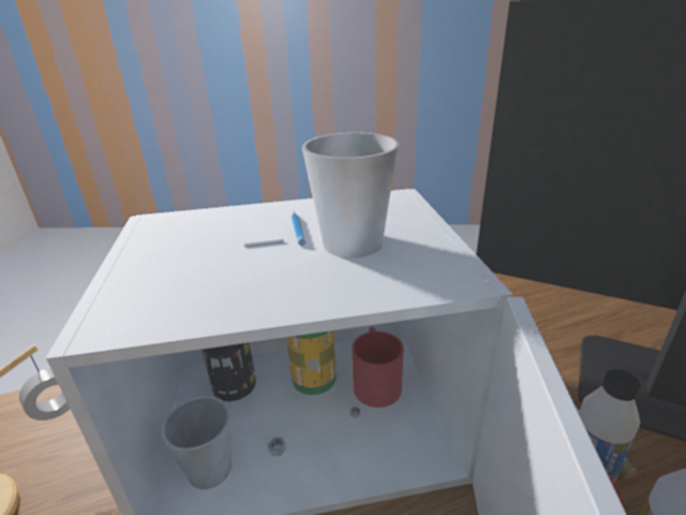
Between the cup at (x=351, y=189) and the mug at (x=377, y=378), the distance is 27.6 centimeters.
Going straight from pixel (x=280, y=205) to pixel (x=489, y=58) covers 231.2 centimeters.
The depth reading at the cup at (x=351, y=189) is 39.4 centimeters.
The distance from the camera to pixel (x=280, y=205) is 56.8 centimeters.
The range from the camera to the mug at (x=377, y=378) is 56.2 centimeters.
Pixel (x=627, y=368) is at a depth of 63.8 centimeters.
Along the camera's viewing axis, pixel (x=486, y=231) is 61.8 centimeters out.
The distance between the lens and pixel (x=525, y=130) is 53.6 centimeters.
